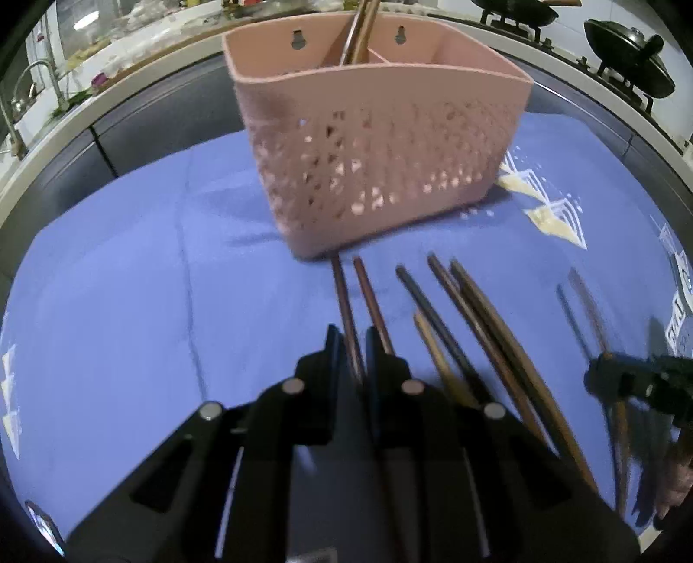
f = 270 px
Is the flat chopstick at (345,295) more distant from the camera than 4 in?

Yes

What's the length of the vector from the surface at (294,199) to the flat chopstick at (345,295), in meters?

0.056

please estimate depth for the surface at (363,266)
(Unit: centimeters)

14.8

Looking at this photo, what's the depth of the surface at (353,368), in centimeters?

11.6

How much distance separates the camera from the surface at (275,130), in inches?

3.2

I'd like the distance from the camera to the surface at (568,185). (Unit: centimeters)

20.8

